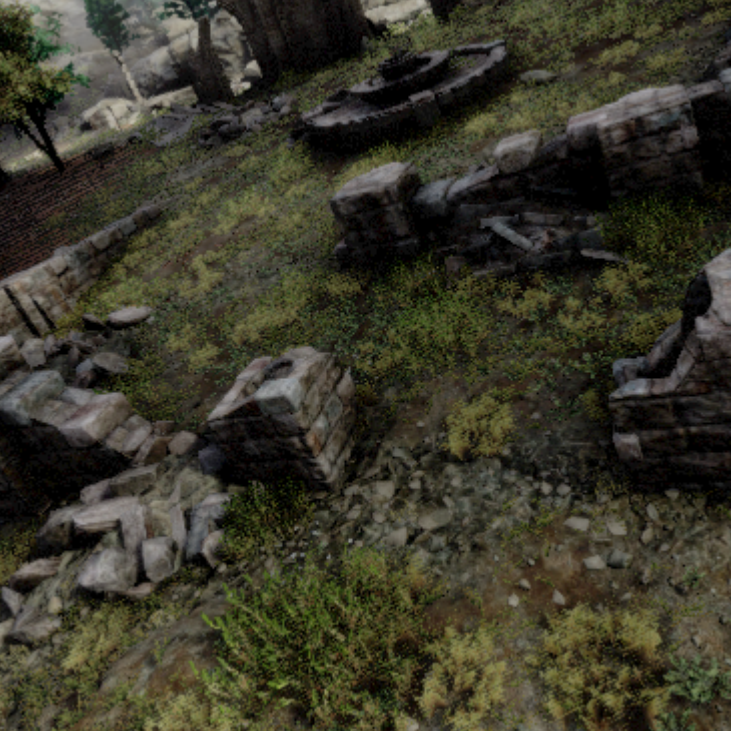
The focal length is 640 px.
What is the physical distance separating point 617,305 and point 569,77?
9.39 m

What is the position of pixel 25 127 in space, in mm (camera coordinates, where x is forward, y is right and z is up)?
(28482, -15284, 10822)

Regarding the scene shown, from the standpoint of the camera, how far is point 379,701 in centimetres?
541

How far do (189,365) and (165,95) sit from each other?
44646mm

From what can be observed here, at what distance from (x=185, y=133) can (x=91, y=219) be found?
7.07 metres

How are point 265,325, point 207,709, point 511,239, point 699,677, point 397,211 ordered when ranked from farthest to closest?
1. point 265,325
2. point 397,211
3. point 511,239
4. point 207,709
5. point 699,677

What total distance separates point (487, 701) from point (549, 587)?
1239 mm

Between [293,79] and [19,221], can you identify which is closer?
[19,221]

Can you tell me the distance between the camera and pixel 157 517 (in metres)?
8.16

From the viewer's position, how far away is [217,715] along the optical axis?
17.6 ft

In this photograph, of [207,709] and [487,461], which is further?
[487,461]

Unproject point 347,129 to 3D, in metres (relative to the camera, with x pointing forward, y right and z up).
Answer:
(16.84, -0.47, 6.44)

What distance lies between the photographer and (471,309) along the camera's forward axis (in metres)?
9.21

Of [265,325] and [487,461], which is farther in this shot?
[265,325]

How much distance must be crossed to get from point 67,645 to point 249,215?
12130 mm

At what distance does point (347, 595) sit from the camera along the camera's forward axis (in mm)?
5990

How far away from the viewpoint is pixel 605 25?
16697 mm

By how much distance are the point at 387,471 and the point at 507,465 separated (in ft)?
4.78

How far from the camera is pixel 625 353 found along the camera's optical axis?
766 cm

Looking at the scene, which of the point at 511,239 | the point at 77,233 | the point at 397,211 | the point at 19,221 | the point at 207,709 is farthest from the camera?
the point at 19,221

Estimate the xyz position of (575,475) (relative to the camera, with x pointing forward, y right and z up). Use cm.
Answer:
(679, 222, -113)

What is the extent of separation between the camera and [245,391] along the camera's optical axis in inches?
326

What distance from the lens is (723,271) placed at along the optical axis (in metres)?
5.58
